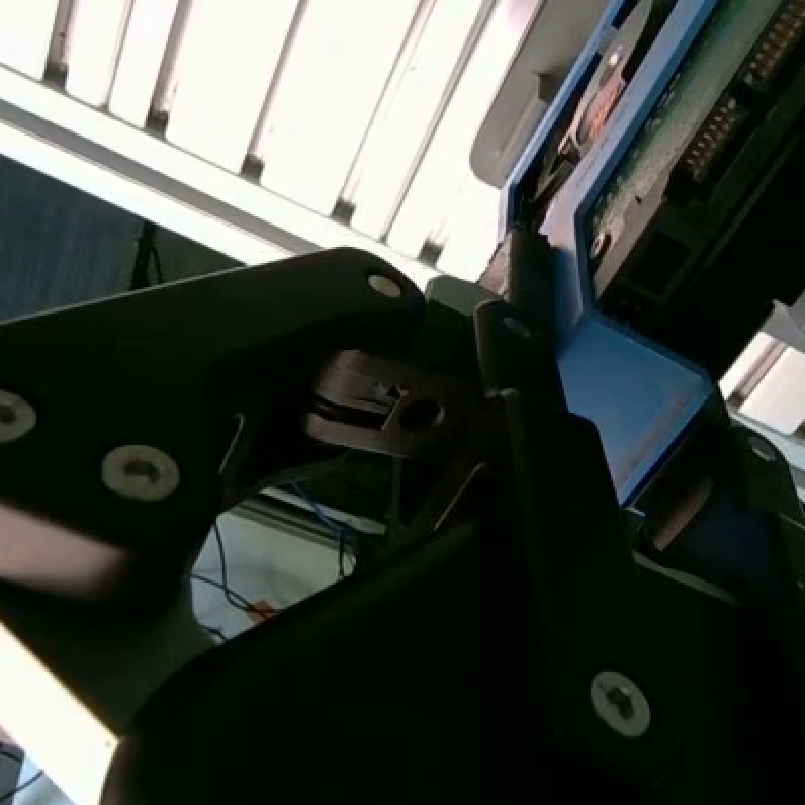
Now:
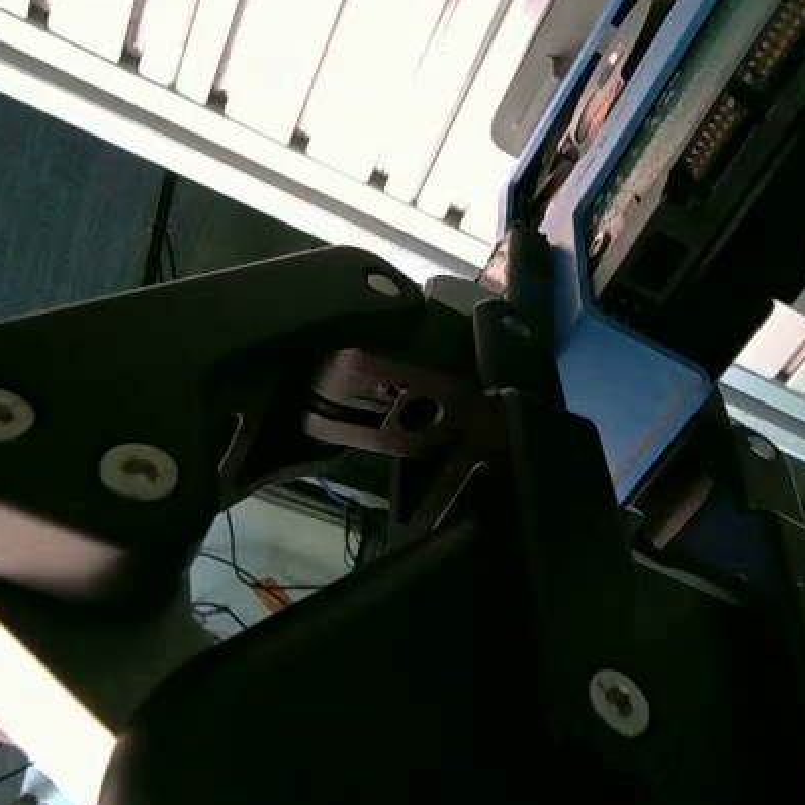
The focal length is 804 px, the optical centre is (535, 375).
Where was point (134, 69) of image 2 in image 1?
[60, 87]
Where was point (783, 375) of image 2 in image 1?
[803, 430]
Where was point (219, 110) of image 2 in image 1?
[159, 134]
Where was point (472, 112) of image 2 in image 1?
[449, 134]
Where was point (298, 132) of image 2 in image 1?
[250, 158]
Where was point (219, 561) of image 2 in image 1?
[211, 583]
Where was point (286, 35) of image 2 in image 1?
[233, 49]
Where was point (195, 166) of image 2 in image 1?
[134, 198]
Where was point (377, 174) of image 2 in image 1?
[342, 206]
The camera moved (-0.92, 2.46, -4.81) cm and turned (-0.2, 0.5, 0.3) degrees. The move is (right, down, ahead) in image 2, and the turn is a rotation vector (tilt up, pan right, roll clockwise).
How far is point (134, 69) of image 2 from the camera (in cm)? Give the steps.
Same point in image 1: (60, 87)
Lens distortion: small
With the camera's turn undone = (60, 87) rotated by (0.2, -0.5, -0.3) degrees = (48, 85)
Parallax in x = 48 − 134 = -86 px
Pixels from centre = 48 − 535 = -487 px
Depth = (focal length × move right − pixels from centre × move ahead) / parallax = (804 × (-0.92) − (-487) × (-4.81)) / (-86) = (-739.68 − 2342.47) / (-86) = -3082.15 / (-86) = 35.8 cm
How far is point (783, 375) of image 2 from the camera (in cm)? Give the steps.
Same point in image 1: (803, 430)
Lens distortion: small
With the camera's turn undone = (803, 430) rotated by (0.2, -0.5, -0.3) degrees = (795, 426)
Parallax in y = 426 − 375 = 51 px
Pixels from centre = 426 − 375 = 51 px
Depth = (focal length × move down − pixels from centre × move ahead) / parallax = (804 × 2.46 − 51 × (-4.81)) / 51 = (1977.84 − (-245.31)) / 51 = 2223.15 / 51 = 43.6 cm
